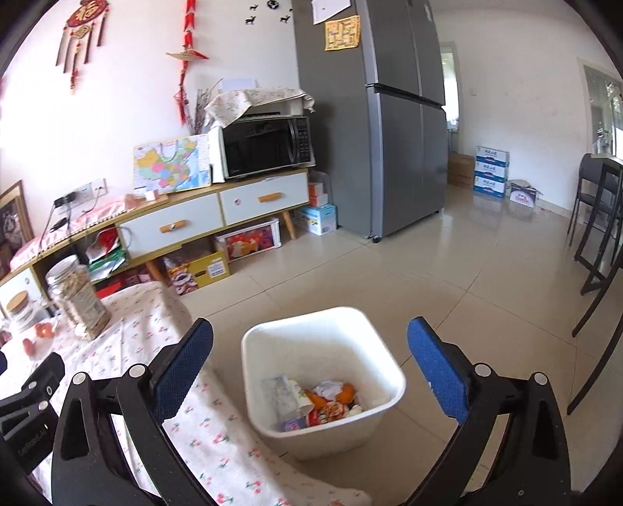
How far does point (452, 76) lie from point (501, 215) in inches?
81.81

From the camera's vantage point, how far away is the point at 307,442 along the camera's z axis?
26.2cm

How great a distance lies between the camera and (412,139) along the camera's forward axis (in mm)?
1119

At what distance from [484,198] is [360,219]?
174.3 centimetres

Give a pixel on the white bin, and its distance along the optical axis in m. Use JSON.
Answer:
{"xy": [385, 350], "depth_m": 0.341}

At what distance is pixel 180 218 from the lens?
3.039 feet

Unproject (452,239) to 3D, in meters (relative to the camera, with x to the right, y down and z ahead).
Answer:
(0.823, -0.088, 1.229)

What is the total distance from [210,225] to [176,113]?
637 millimetres

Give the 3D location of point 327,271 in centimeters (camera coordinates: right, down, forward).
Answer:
(7.1, 7.7, 105.3)

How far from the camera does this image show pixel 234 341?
71.9 cm

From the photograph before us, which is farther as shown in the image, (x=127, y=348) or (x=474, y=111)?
(x=474, y=111)

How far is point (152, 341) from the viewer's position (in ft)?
1.039

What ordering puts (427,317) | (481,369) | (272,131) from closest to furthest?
(481,369), (427,317), (272,131)

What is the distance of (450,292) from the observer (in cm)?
83.4

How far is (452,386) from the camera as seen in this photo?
0.061 metres

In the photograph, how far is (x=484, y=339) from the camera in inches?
23.52

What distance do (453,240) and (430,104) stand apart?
0.868 m

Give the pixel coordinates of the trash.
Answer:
(315, 401)

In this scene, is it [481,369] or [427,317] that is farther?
[427,317]
